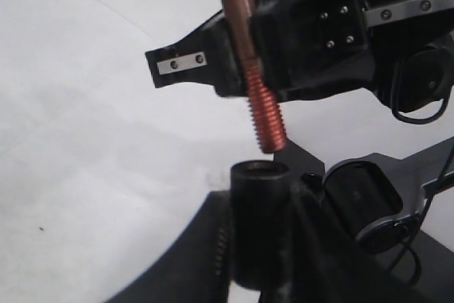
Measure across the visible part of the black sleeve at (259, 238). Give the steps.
True size ≈ 3.5 cm
Opposite edges: (258, 290), (261, 160)
Size in the image = √((261 − 258)² + (290 − 160)²) = 130 px
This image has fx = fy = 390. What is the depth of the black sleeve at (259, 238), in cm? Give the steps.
Distance = focal length × true size / size in the image = 390 × 3.5 / 130 = 10.5 cm
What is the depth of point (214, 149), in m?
0.57
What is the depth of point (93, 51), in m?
0.58
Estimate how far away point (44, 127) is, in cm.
42.2
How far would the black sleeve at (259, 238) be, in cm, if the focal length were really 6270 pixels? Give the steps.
Distance = focal length × true size / size in the image = 6270 × 3.5 / 130 = 168.8 cm
